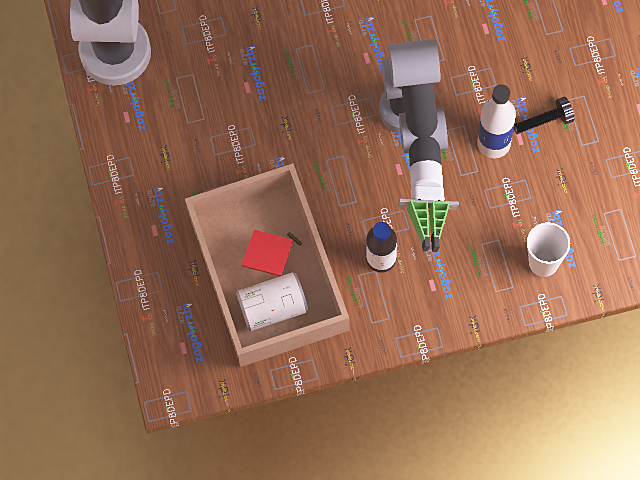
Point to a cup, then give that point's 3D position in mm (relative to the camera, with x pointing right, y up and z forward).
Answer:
(547, 248), at (399, -15, 3724)

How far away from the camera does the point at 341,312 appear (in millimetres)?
3629

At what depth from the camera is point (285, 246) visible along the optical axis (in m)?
3.693

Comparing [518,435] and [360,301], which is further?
[518,435]

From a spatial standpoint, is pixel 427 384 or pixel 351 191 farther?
pixel 427 384

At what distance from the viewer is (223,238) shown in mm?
3754

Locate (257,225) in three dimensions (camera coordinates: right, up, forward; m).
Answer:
(-0.111, 0.026, 3.760)

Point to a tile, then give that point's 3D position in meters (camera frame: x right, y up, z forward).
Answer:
[267,253], at (-0.091, -0.023, 3.688)

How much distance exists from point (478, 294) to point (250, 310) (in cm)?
40.5

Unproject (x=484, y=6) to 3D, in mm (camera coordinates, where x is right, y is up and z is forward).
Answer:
(302, 428, 3891)

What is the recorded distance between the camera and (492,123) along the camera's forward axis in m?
3.655

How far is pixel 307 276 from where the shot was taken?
3727 millimetres

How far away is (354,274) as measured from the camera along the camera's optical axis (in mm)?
3730

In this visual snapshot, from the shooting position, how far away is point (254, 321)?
364.2 centimetres

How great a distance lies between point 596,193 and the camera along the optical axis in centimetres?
376.8

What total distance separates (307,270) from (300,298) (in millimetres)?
100

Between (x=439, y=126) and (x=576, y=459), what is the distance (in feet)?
3.211

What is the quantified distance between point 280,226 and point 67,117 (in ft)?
3.158
